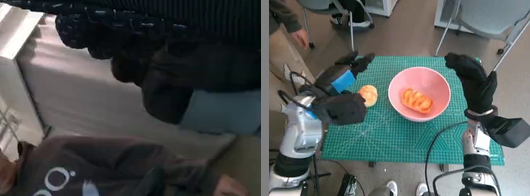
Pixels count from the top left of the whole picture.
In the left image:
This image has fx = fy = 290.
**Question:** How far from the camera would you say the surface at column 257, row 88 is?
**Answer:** about 1.26 metres

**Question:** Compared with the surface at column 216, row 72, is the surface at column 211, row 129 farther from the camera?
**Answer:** yes

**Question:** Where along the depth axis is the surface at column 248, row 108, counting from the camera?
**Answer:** about 1.39 metres

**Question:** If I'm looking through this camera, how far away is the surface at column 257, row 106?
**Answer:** about 1.38 metres

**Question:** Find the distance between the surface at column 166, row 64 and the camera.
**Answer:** about 1.40 metres

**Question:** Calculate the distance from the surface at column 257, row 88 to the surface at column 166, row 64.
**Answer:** about 0.40 metres

